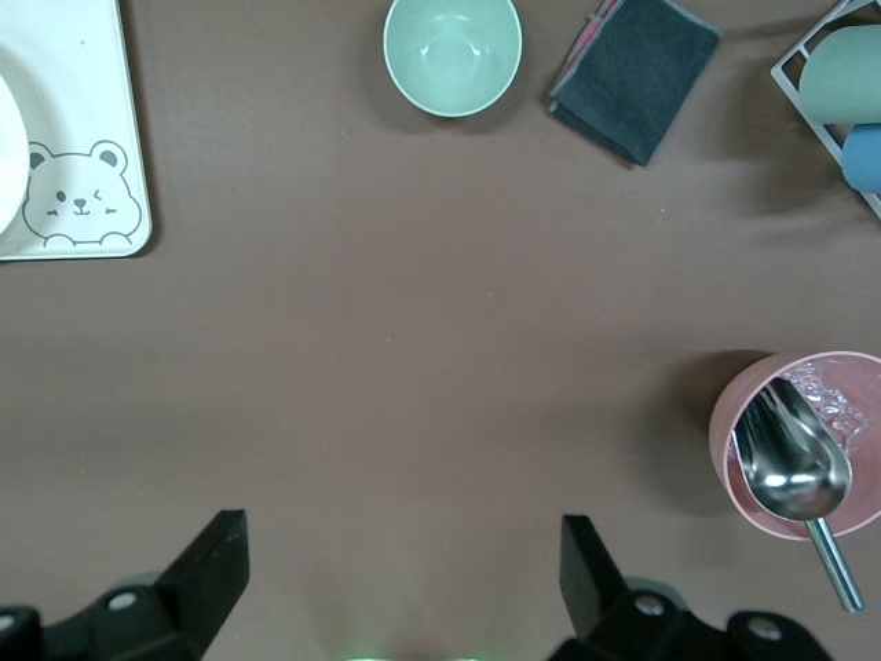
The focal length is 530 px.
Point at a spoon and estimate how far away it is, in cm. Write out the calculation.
Pixel: (796, 468)
Opposite edges: (788, 518), (850, 468)
Apparent size = √((850 − 788)² + (518 − 468)²) = 80 px
Real size ≈ 7.5 cm
Depth = focal length × real size ÷ apparent size = 530 × 7.5 ÷ 80 = 49.7 cm
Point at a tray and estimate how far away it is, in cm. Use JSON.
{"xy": [62, 48], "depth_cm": 49.3}
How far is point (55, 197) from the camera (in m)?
0.521
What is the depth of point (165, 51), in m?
0.498
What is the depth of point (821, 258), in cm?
55.7
